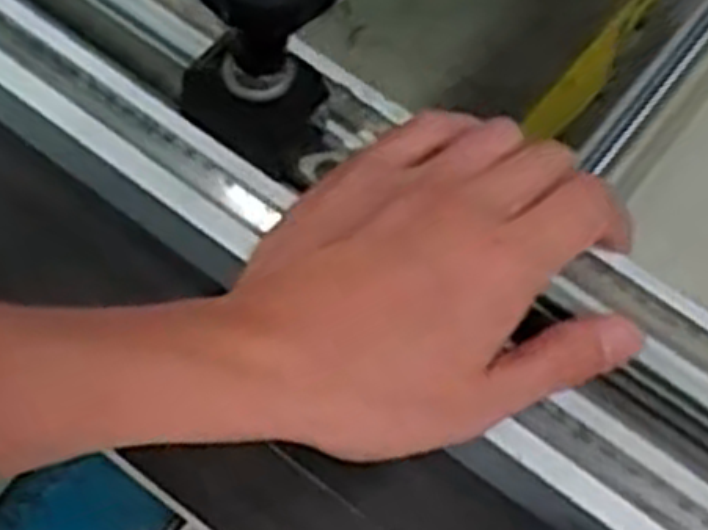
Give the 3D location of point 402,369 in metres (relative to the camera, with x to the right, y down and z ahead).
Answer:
(0.015, 0.033, 0.376)

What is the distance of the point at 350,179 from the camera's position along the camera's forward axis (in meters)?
0.425

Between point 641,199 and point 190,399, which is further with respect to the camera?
point 641,199

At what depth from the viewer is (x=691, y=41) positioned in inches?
27.86

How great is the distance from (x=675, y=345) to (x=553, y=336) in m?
0.050

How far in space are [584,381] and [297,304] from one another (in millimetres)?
107

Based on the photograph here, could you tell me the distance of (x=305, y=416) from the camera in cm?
38.0

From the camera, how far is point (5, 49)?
1.589ft

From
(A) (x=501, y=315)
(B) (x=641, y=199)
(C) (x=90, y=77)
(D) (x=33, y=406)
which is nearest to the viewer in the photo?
(D) (x=33, y=406)

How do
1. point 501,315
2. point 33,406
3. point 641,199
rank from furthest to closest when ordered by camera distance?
point 641,199 → point 501,315 → point 33,406

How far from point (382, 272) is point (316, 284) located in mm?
22

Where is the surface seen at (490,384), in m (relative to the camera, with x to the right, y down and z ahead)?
(0.045, 0.040, 0.394)

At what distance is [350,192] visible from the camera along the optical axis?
1.377 ft

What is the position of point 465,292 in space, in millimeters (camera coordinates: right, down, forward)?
(36, 9, 389)

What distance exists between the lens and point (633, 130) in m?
0.683

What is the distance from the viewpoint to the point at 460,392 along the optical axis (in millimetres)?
388

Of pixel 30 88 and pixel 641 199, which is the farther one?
pixel 641 199

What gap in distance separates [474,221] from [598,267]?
60mm

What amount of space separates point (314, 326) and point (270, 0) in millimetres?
103

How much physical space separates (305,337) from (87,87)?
0.525 feet

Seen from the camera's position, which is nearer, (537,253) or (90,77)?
(537,253)

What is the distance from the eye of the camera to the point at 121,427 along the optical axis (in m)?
0.368

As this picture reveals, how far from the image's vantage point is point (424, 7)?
5.892 feet
